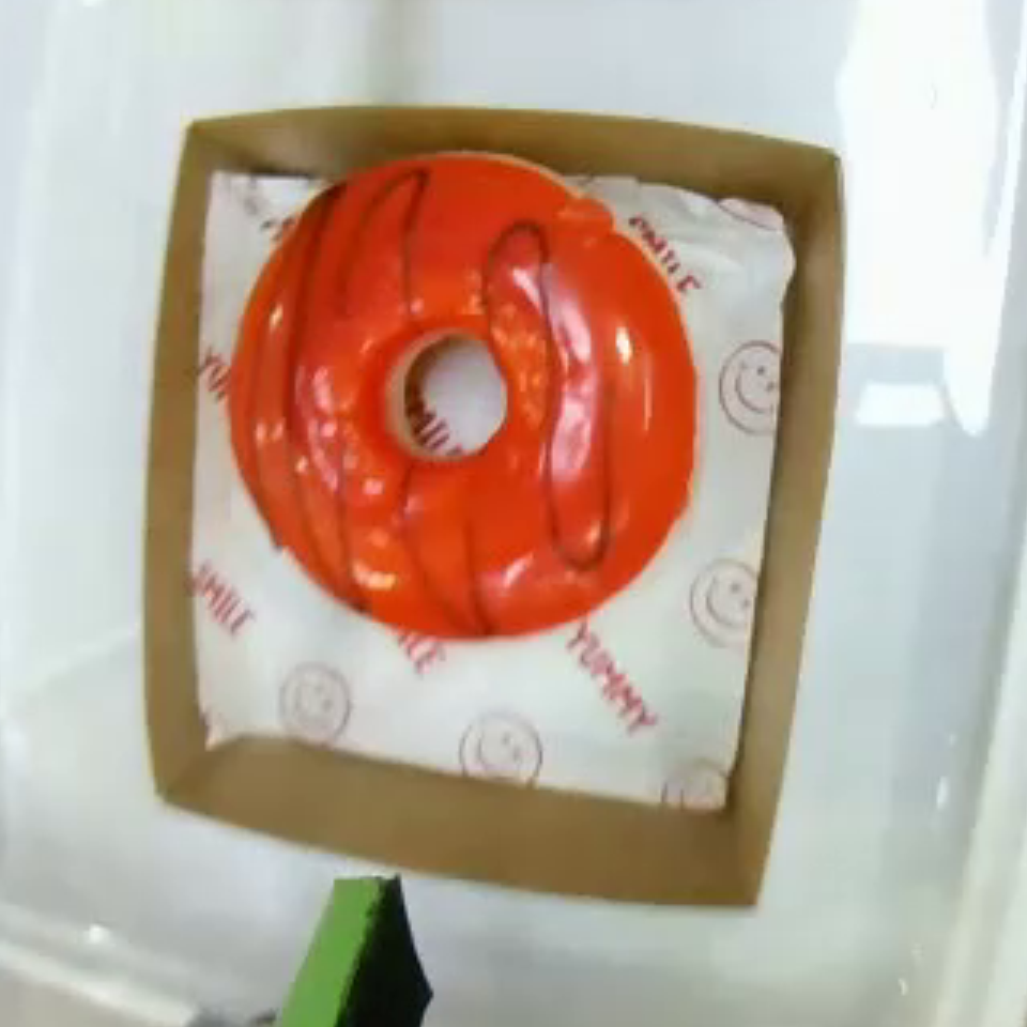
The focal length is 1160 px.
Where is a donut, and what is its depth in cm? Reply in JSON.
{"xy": [508, 537], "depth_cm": 20.8}
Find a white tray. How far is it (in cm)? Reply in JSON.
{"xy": [903, 20], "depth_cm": 21.4}
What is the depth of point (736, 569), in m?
0.23
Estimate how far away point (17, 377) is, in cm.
26.4
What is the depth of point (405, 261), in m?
0.20
